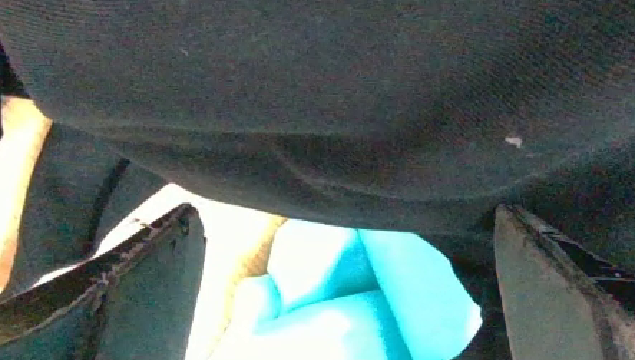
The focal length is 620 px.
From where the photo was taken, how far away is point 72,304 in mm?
88

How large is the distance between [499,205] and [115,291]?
0.08 meters

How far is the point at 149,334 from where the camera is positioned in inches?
4.32

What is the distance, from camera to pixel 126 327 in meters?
0.10

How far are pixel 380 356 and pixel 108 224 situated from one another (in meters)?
0.11

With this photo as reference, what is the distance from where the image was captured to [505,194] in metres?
0.13

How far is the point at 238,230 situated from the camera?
0.26m

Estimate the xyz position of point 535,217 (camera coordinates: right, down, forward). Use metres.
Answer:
(0.046, 0.008, 0.128)

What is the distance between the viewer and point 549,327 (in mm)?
110

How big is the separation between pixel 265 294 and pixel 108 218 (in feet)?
0.21

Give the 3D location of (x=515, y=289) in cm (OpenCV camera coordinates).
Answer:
(4.2, 2.3, 12.9)

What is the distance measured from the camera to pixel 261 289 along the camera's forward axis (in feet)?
0.78

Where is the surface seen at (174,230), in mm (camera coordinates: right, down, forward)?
(-28, 10, 125)

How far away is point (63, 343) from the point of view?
0.254 ft

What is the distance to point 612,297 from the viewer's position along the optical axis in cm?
9.0
